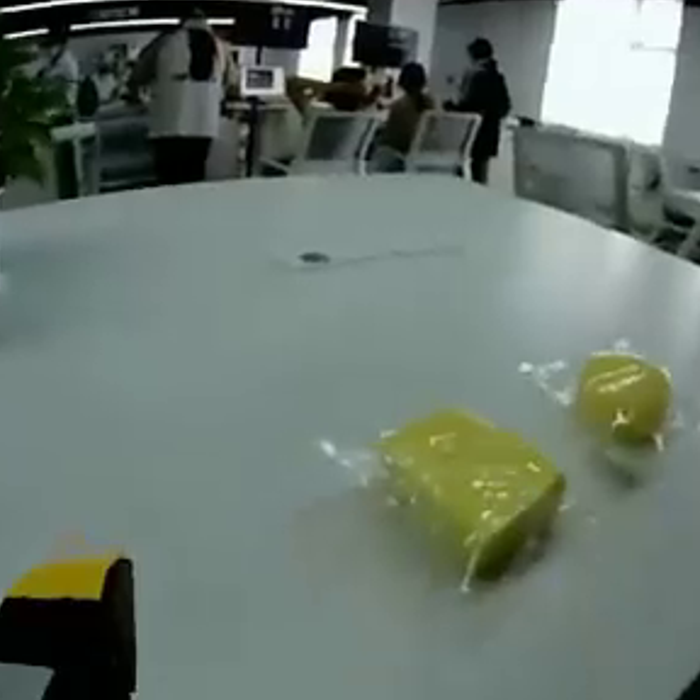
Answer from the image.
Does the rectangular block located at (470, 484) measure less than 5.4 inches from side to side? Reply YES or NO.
YES
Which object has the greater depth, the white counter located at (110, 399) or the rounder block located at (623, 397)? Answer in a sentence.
For the white counter versus the rounder block located at (623, 397), the deeper object is the rounder block.
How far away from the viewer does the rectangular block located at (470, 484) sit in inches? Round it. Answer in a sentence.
The rectangular block located at (470, 484) has a depth from the camera of 10 inches.
